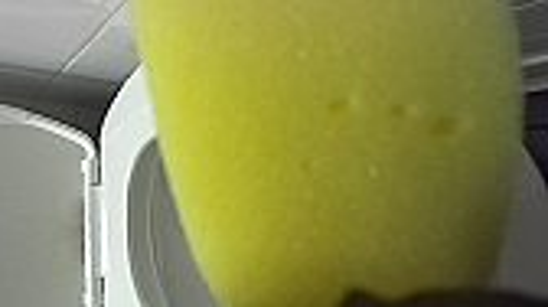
The surface at (70, 233) is at a depth of 41 cm.
Looking through the camera, the surface at (47, 142) is about 42 cm away.
The depth of the surface at (44, 191) is 41 cm.
In camera coordinates, the surface at (63, 171) has a depth of 42 cm.
The estimated depth of the surface at (50, 151) from the camera is 42 cm.
From where the picture was taken, the surface at (50, 207) is about 41 cm away.
The range from the camera to the surface at (63, 210) is 41 cm.
